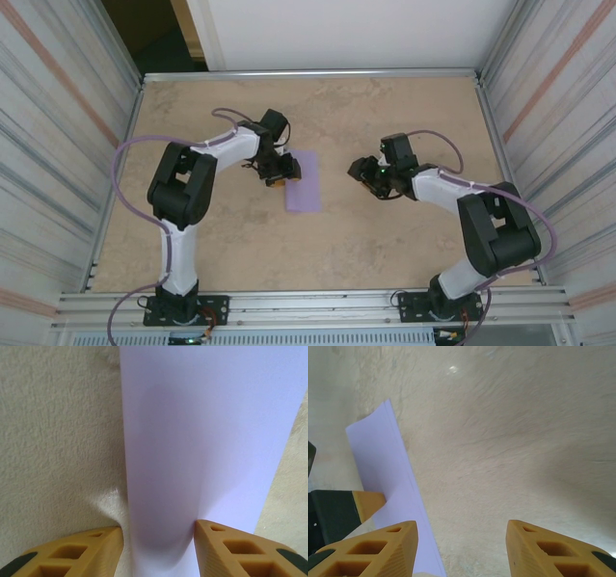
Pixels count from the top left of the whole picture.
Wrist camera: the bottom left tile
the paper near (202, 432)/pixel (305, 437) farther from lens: pixel (305, 437)
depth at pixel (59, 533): 70 mm
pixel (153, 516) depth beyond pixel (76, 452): 22 mm
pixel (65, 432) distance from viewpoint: 55 mm
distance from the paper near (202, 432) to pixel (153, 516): 41 mm
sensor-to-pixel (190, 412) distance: 65 mm
